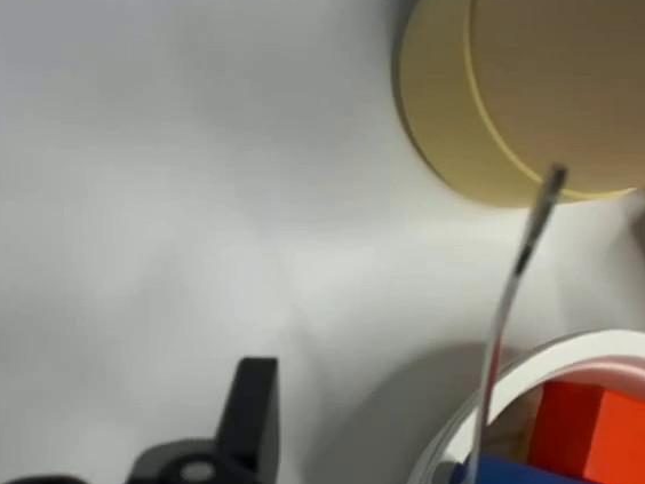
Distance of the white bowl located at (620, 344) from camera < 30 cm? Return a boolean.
true

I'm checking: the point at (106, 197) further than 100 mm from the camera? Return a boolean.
true

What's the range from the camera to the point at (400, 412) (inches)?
Roughly 11.5 in from the viewpoint.

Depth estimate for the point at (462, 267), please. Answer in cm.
Depth: 30.6 cm.

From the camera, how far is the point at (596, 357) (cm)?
I'd estimate 25.7 cm.

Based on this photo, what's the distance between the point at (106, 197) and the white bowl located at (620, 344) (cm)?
16.5 cm or so.

